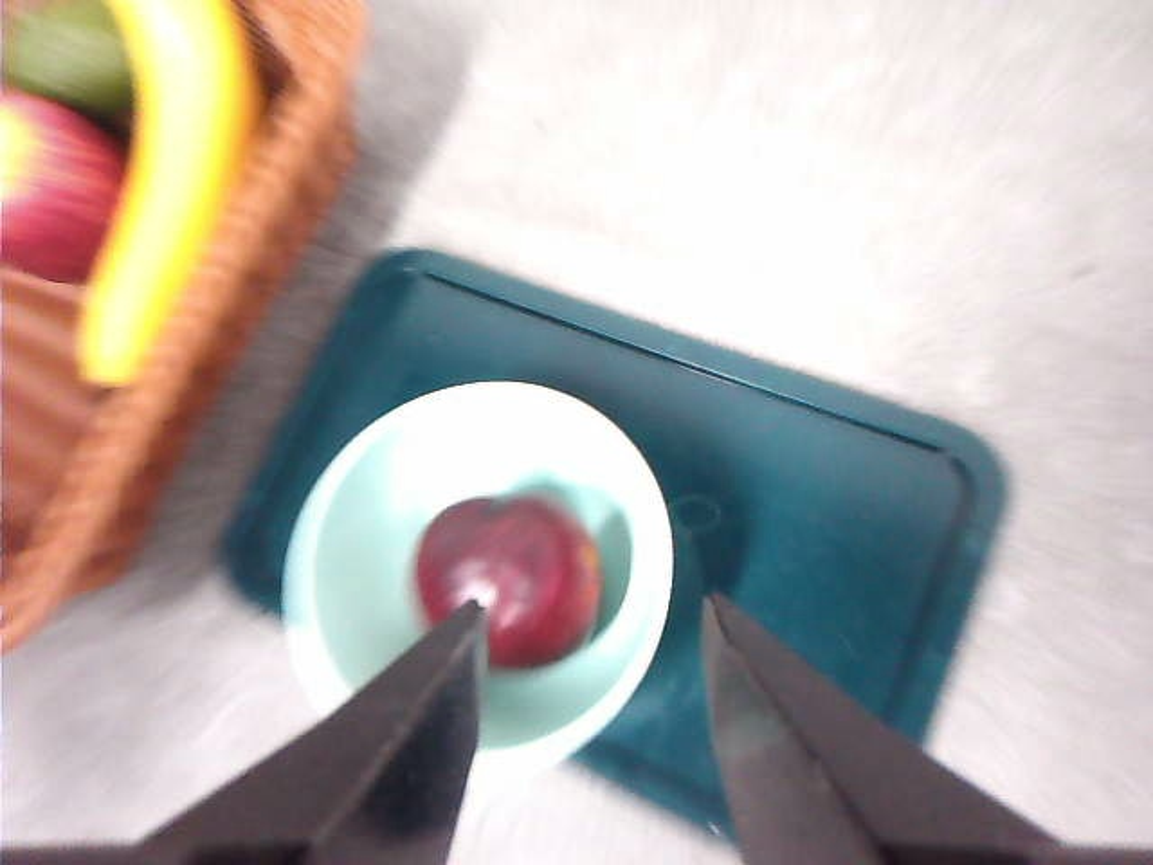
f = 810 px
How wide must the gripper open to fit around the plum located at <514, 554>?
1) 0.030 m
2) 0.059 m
2
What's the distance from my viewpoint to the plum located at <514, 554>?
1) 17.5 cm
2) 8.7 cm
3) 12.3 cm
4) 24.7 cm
4
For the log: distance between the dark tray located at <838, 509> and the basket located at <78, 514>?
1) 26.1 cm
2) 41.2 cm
1
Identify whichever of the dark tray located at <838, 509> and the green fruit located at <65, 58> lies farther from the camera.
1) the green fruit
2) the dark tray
1
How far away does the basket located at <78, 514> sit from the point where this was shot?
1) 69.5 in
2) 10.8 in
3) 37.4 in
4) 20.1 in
2
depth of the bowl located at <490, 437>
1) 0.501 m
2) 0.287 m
2
